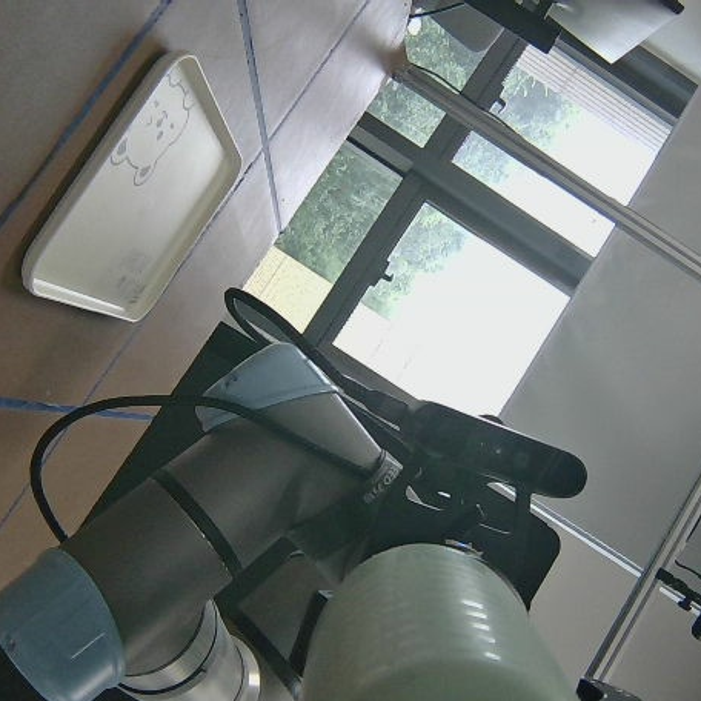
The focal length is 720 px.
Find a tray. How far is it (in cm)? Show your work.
Position in the image: (132, 214)
Opposite edges: (72, 303), (213, 96)
Apparent size = √((213 − 72)² + (303 − 96)²) = 250 px
Real size ≈ 22.4 cm
Depth = focal length × real size / apparent size = 720 × 22.4 / 250 = 64.5 cm
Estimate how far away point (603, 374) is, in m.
2.600
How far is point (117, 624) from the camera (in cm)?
37.6
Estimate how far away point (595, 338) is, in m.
2.609
